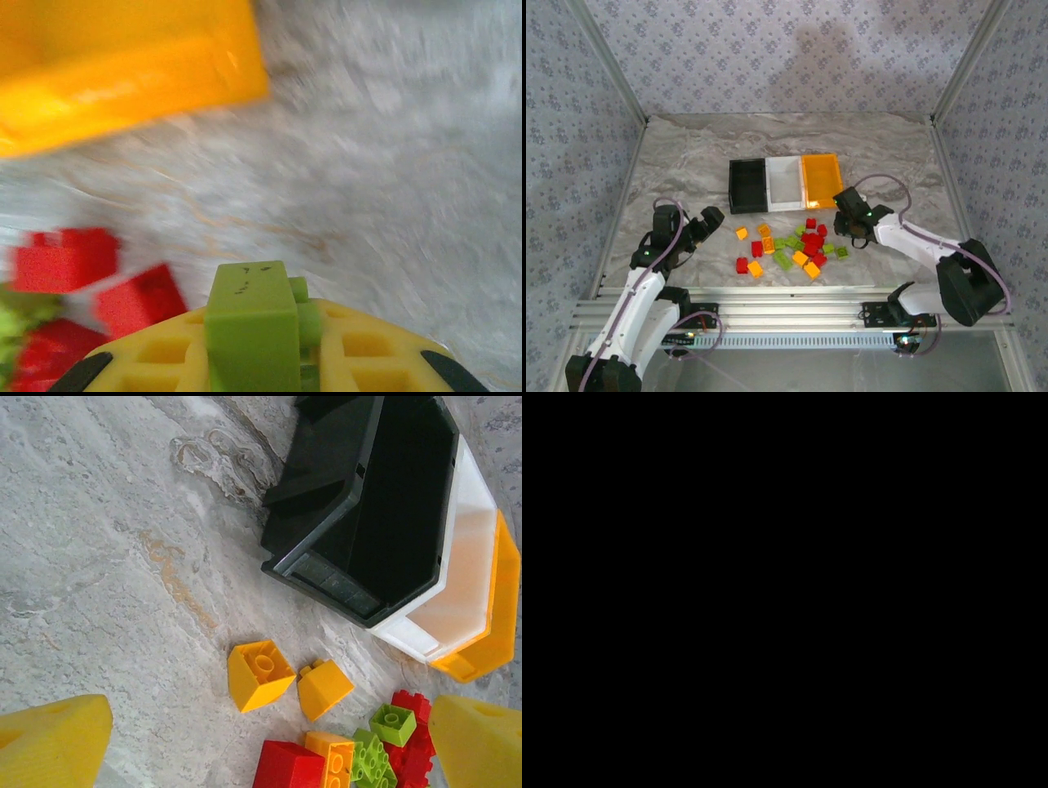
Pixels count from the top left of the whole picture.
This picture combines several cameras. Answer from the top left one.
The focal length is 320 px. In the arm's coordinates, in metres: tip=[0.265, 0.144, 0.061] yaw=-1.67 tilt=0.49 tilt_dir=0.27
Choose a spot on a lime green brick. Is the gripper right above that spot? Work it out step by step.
Lime green brick: pixel (250, 327)
Where the gripper would land: (265, 317)
Offset right in the image ≈ 0.002 m
Offset up in the image ≈ 0.007 m (as if seen from straight overhead; perspective puts the point's pixel below the landing spot)
Image right, in the arm's axes = (cos(yaw), sin(yaw)) = (cos(-1.67), sin(-1.67)) = (-0.099, -0.995)
Image up, in the arm's axes = (-sin(yaw), cos(yaw)) = (0.995, -0.099)
Move = offset right × image right + offset up × image up = 0.002 × (-0.099, -0.995) + 0.007 × (0.995, -0.099) = (0.007, -0.003) m
Target = tip + move = (0.265, 0.144) + (0.007, -0.003) = (0.272, 0.141) m
Length of the move = √(0.007² + (-0.003)²) = 0.008 m
Lined up (within 0.02 m)? 0.008 < 0.02, so yes
